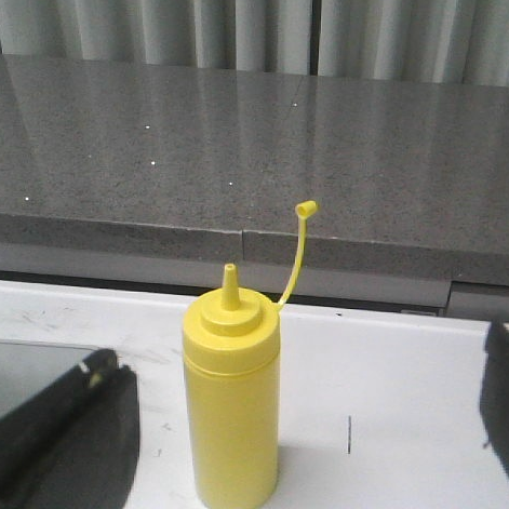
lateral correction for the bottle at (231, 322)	Left
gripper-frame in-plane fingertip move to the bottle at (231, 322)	Left by 4.1 centimetres, down by 8.5 centimetres
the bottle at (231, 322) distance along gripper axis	17.5 centimetres
